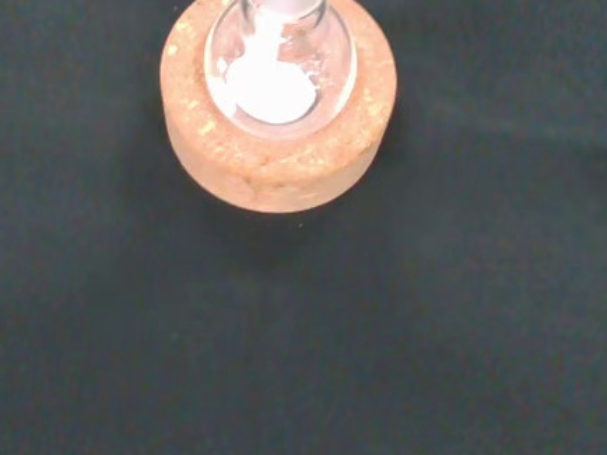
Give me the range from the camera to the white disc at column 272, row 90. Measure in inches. The white disc at column 272, row 90 sits 10.6 inches from the camera.
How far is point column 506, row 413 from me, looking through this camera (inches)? The distance from the camera to point column 506, row 413 is 11.0 inches.
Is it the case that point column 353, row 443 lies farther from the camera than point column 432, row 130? No.
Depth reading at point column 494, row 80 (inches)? The camera's distance to point column 494, row 80 comes out to 12.8 inches.
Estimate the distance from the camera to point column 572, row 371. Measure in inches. The camera's distance to point column 572, row 371 comes out to 11.3 inches.
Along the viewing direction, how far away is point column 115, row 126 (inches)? Point column 115, row 126 appears at a camera distance of 11.9 inches.
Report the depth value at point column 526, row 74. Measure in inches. In camera coordinates, point column 526, row 74 has a depth of 12.8 inches.
